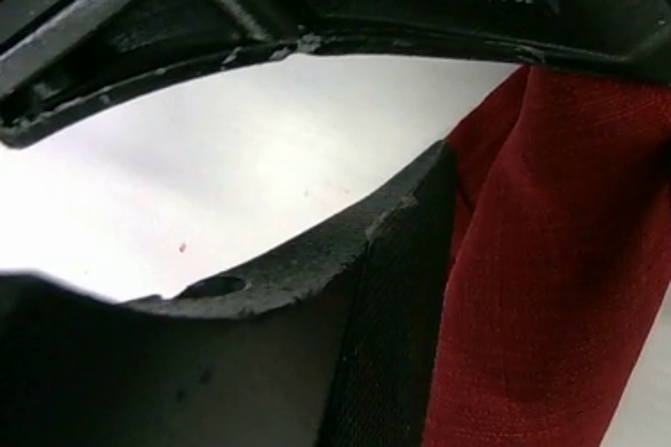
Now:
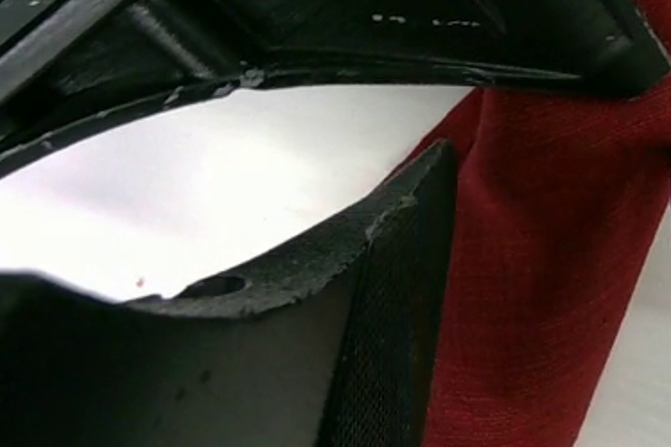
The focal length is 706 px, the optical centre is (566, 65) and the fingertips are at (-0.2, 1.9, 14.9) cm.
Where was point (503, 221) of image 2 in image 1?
[543, 205]
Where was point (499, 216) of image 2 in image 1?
[540, 200]
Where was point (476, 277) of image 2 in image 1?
[516, 261]
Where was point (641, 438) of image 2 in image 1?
out of view
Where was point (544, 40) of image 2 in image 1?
[596, 21]
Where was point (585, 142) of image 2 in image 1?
[631, 128]
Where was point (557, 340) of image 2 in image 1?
[598, 325]
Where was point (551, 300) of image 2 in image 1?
[597, 282]
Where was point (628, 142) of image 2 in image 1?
out of view
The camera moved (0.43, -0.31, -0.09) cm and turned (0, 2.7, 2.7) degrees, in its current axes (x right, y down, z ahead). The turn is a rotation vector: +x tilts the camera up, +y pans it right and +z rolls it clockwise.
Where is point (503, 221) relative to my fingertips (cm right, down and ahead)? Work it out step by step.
In image 1: (543, 205)
Lens distortion: small
Corrected for the turn = (543, 205) rotated by (0, -2.7, -2.7) degrees = (516, 207)
Disparity in y = 207 − 221 = -14 px
Pixels from centre = 207 − 65 = 142 px
Depth = (focal length × move down − pixels from centre × move ahead) ÷ disparity = (706 × (-0.31) − 142 × (-0.09)) ÷ (-14) = (-218.86 − (-12.78)) ÷ (-14) = -206.08 ÷ (-14) = 14.7 cm
Right of the camera = (x − centre x) × depth ÷ focal length = (503 − 566) × 14.7 ÷ 706 = -1.3 cm
Down from the camera = (y − centre y) × depth ÷ focal length = (221 − 65) × 14.7 ÷ 706 = 3.2 cm
From the fingertips = (right, down, depth) − fingertips = (-1.3, 3.2, 14.7) − (-0.2, 1.9, 14.9) = (-1.1, 1.3, -0.2) cm
Between the fingers? yes
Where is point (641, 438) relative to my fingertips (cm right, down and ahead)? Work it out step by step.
In image 1: out of view, so can't triangulate
Depth ≈ 18.0 cm
Right of the camera = (x − centre x) × depth ÷ focal length = (641 − 566) × 18.0 ÷ 706 = 1.9 cm
Down from the camera = (y − centre y) × depth ÷ focal length = (438 − 65) × 18.0 ÷ 706 = 9.5 cm
From the fingertips = (right, down, depth) − fingertips = (1.9, 9.5, 18.0) − (-0.2, 1.9, 14.9) = (2.1, 7.6, 3.1) cm
Between the fingers? no
